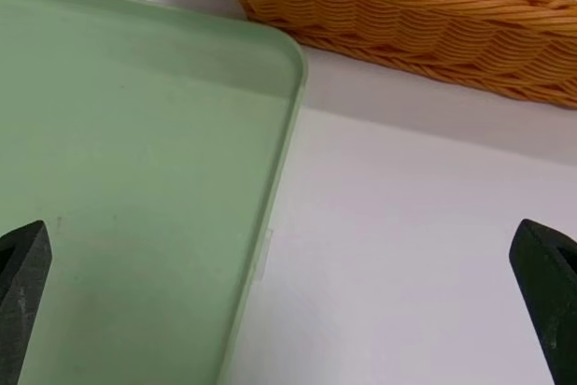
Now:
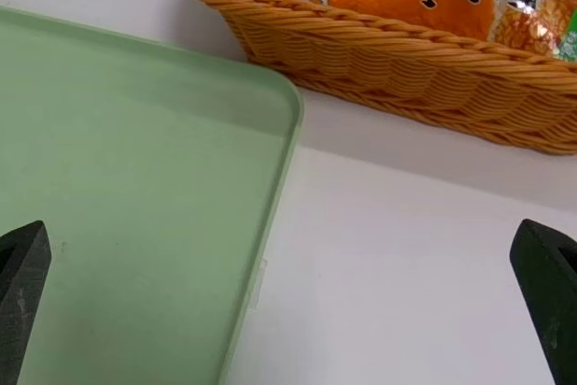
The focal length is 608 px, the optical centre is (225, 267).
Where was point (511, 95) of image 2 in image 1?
[529, 45]
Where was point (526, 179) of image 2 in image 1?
[545, 136]
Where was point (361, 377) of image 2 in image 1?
[374, 349]
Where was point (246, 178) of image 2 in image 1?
[248, 144]
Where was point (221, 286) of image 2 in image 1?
[225, 258]
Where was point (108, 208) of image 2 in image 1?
[105, 180]
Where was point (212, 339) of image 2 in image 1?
[217, 314]
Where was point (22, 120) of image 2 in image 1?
[12, 89]
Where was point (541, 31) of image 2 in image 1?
out of view
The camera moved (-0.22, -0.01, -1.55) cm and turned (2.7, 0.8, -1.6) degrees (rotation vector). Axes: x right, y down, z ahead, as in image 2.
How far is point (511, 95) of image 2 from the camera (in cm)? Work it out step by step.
Match in image 1: (529, 45)
Lens distortion: small
Without the rotation = (529, 45) rotated by (-2.7, -0.8, 1.6) degrees = (519, 87)
Disparity in x = 519 - 511 = 8 px, too small to triangulate
Depth by eye ≈ 33.1 cm
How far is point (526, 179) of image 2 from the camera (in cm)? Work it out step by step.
Match in image 1: (545, 136)
Lens distortion: small
Without the rotation = (545, 136) rotated by (-2.7, -0.8, 1.6) degrees = (535, 175)
Disparity in x = 535 - 526 = 9 px, too small to triangulate
Depth by eye ≈ 37.3 cm
